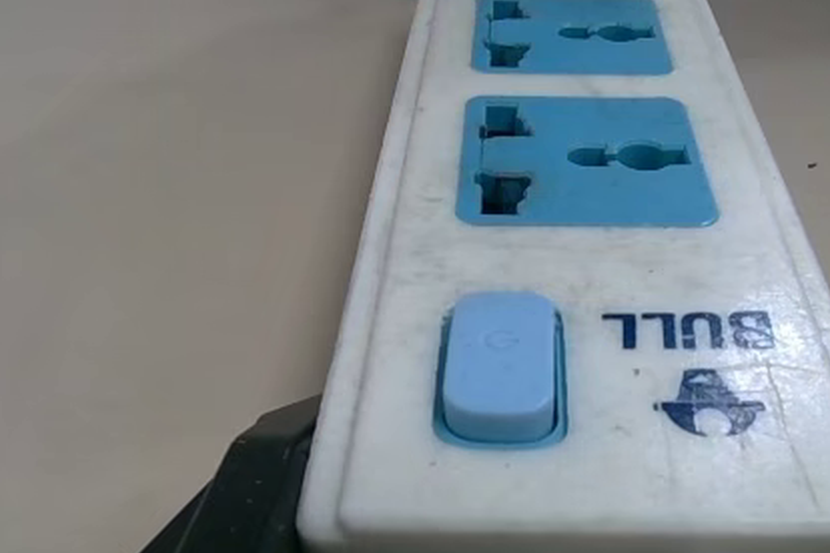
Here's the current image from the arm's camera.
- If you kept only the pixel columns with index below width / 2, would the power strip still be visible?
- No
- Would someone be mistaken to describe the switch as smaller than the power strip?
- No
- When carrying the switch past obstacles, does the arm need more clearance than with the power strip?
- No
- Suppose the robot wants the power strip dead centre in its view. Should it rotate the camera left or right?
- Right
